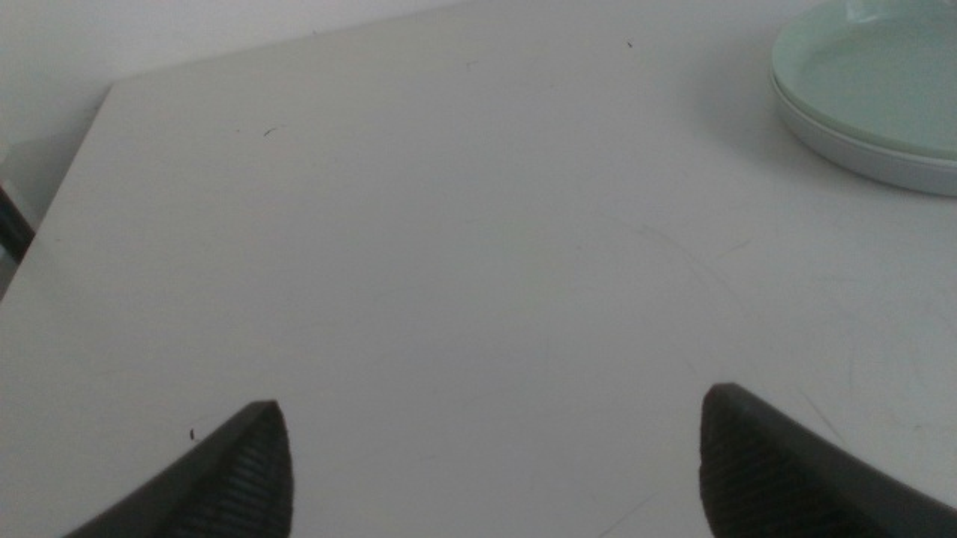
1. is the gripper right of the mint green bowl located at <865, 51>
No
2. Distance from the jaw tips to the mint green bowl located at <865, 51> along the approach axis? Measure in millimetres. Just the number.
339
